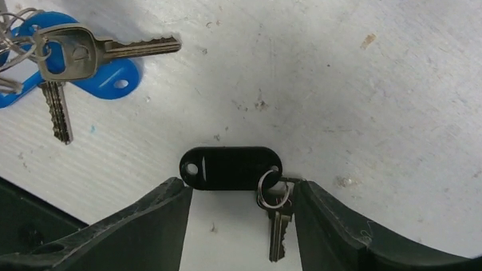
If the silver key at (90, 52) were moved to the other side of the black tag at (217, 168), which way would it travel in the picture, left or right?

right

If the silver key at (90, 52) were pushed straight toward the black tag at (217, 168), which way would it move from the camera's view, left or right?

right

